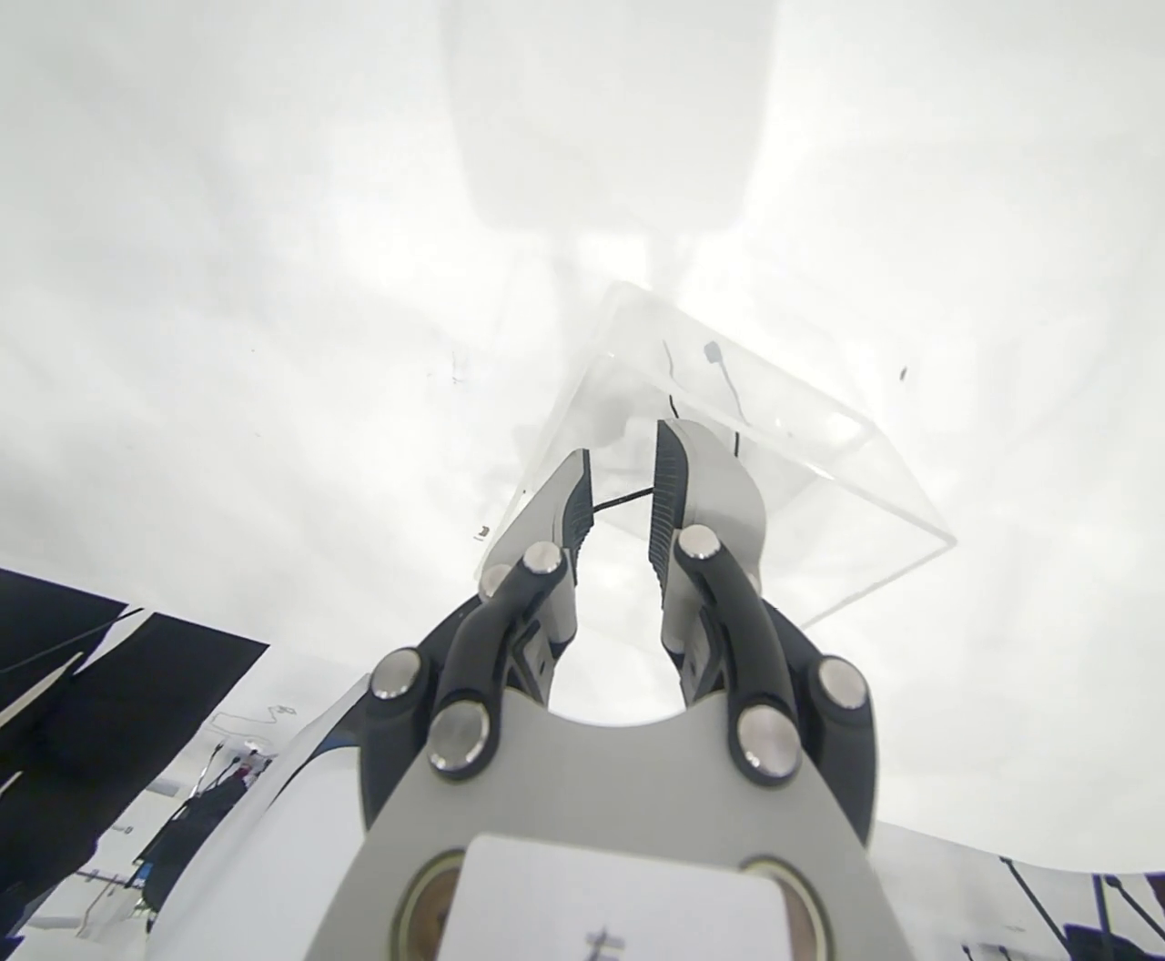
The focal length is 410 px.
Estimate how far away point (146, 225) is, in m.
0.121
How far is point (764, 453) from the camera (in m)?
0.133
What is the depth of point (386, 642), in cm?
26.9
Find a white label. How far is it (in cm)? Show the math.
Pixel: (528, 899)
Opposite edges: (454, 897), (783, 897)
Size in pixels = 783 - 454 = 329 px
Real size ≈ 3.7 cm
Depth = focal length × real size / size in pixels = 410 × 3.7 / 329 = 4.6 cm
